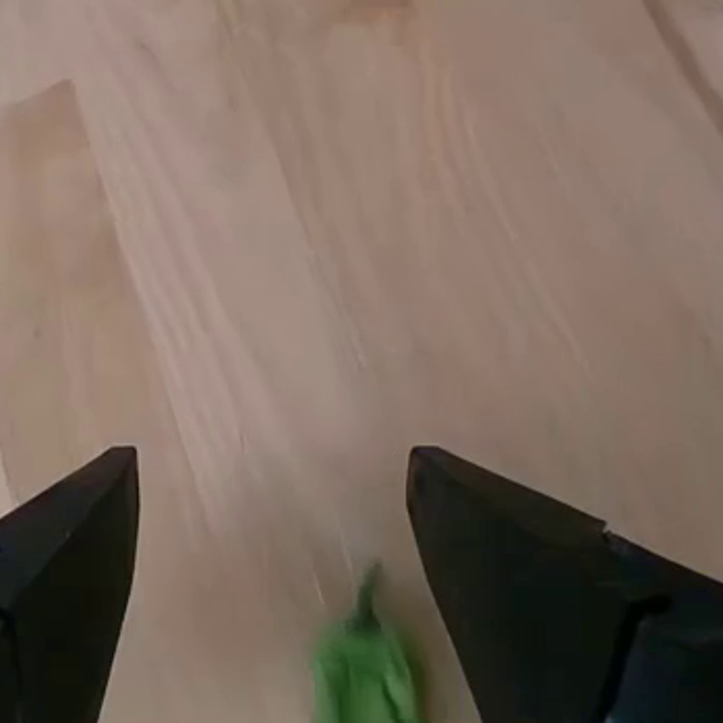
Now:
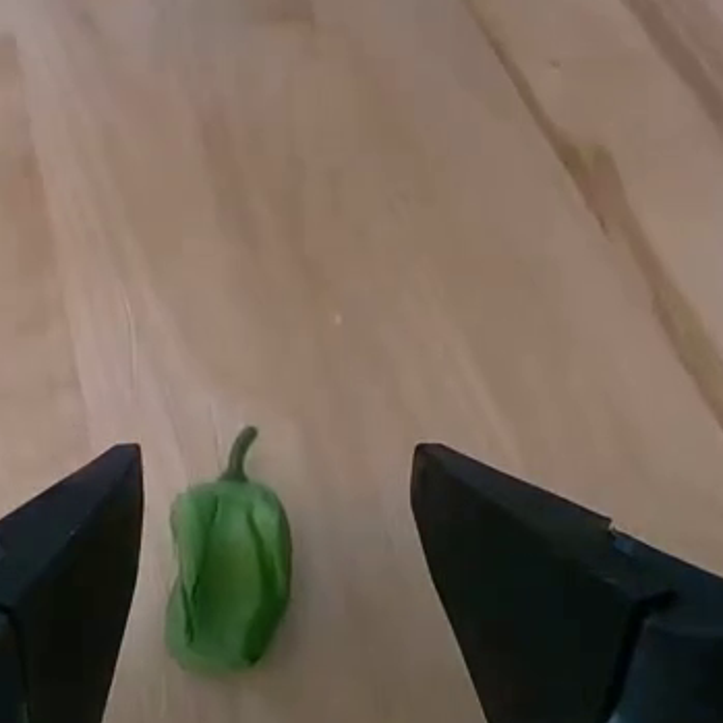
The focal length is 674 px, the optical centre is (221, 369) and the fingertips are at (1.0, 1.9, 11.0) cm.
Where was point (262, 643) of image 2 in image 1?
out of view
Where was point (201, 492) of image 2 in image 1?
[337, 657]
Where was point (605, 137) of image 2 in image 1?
out of view
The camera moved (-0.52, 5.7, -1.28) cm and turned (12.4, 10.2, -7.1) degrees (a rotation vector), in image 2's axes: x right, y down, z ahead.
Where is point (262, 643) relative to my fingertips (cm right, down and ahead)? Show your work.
Match in image 1: out of view, so can't triangulate
Depth by eye ≈ 12.2 cm
Right of the camera = (x - centre x) * depth / focal length = (262 - 221) * 12.2 / 674 = 0.7 cm
Down from the camera = (y - centre y) * depth / focal length = (643 - 369) * 12.2 / 674 = 5.0 cm
From the fingertips = (right, down, depth) - fingertips = (0.7, 5.0, 12.2) - (1.0, 1.9, 11.0) = (-0.3, 3.1, 1.2) cm
Between the fingers? no
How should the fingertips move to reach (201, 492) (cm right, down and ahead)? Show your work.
Match in image 1: (337, 657)
Lens distortion: small
Without the rotation = (337, 657) rotated by (-12.4, -10.2, 7.1) degrees = (172, 852)
Parallax in y = 852 - 492 = 360 px
Pixels from centre = 852 - 369 = 483 px
Depth = (focal length * move down - pixels from centre * move ahead) / parallax = (674 * 5.7 - 483 * (-1.28)) / 360 = (3841.8 - (-618.24)) / 360 = 4460.04 / 360 = 12.4 cm
Right of the camera = (x - centre x) * depth / focal length = (201 - 221) * 12.4 / 674 = -0.4 cm
Down from the camera = (y - centre y) * depth / focal length = (492 - 369) * 12.4 / 674 = 2.3 cm
From the fingertips = (right, down, depth) - fingertips = (-0.4, 2.3, 12.4) - (1.0, 1.9, 11.0) = (-1.4, 0.4, 1.4) cm
Between the fingers? maybe
